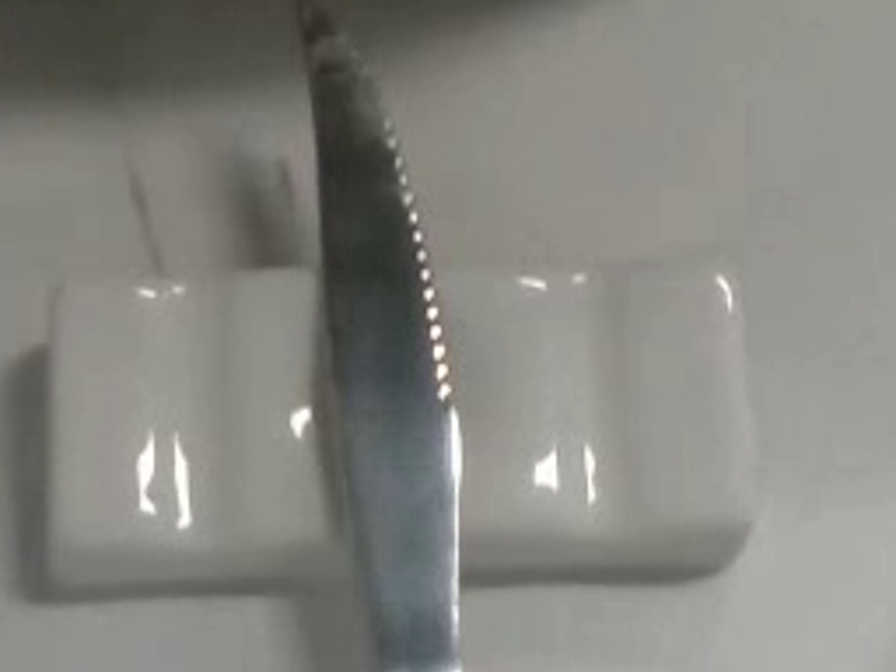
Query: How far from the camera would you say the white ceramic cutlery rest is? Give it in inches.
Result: 12.1 inches.
